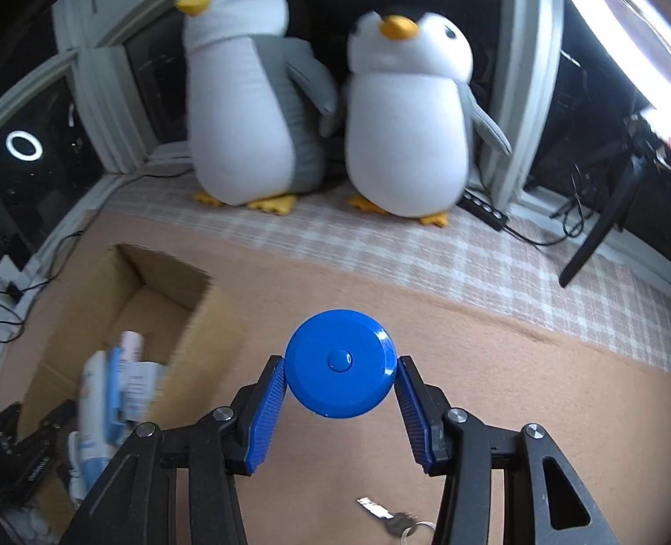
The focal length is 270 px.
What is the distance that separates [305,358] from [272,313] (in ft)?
0.37

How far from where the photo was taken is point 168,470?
5.2 cm

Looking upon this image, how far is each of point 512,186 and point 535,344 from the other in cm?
18.1

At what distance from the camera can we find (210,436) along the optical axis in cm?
6.1

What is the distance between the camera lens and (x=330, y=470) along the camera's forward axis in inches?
5.46

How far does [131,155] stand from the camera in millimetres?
448

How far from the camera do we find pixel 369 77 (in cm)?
18.3

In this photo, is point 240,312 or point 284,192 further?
point 284,192

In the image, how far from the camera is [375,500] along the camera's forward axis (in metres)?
0.12

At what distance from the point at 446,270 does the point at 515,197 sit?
0.16 metres

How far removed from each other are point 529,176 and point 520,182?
0.082 ft

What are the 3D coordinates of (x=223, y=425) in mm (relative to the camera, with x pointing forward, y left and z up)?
(67, 34, -45)

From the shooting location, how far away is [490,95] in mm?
222

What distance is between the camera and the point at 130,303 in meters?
0.23

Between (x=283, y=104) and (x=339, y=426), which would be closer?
(x=339, y=426)

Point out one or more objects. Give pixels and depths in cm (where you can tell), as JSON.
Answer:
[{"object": "box", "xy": [197, 321], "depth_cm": 13.6}, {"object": "tripod leg", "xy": [603, 223]}, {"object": "round blue disc-shaped case", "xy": [340, 362], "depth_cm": 10.5}]

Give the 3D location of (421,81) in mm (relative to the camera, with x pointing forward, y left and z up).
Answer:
(166, -65, 149)

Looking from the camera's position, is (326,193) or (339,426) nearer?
(339,426)
